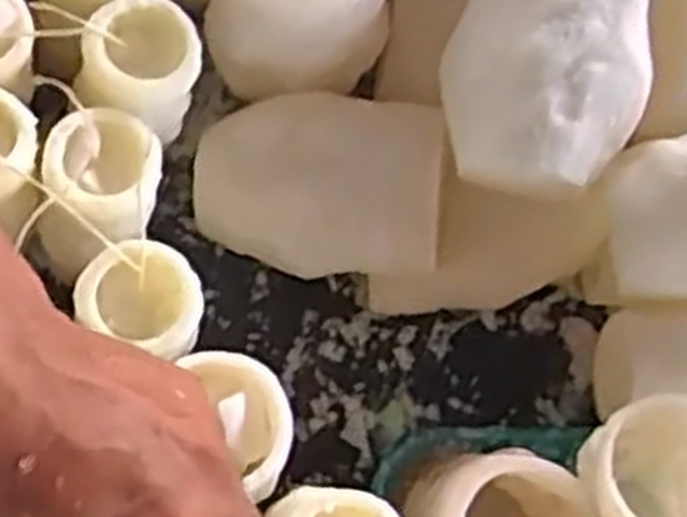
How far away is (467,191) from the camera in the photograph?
558mm

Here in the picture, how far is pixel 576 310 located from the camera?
59.8 cm

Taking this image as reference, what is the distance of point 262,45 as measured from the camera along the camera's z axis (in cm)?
54.2

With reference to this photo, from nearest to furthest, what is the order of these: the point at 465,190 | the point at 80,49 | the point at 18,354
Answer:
1. the point at 18,354
2. the point at 80,49
3. the point at 465,190

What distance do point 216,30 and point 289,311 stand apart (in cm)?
14.7

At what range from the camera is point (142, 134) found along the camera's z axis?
0.483 meters

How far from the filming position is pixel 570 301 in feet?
1.960

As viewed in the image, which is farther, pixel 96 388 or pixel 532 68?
pixel 532 68

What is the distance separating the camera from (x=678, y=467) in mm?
541

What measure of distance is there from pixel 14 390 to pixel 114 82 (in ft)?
0.633

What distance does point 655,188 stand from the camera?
519 millimetres

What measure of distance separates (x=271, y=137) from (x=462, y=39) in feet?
0.319

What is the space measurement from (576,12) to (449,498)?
0.716 feet

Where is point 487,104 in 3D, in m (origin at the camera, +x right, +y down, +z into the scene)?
(0.063, -0.068, 0.520)

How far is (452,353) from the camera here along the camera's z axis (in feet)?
1.945

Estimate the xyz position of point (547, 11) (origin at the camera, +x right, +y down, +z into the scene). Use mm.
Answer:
(87, -108, 517)

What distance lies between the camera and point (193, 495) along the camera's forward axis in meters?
0.333

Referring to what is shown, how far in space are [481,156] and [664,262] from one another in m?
0.091

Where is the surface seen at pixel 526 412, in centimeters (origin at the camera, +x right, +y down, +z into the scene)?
(9.0, 7.8, 58.5)

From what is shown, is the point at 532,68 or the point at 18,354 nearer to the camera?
the point at 18,354

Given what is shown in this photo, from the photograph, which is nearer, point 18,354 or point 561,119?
point 18,354

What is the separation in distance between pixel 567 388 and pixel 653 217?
4.49 inches

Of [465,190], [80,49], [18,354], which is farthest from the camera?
[465,190]
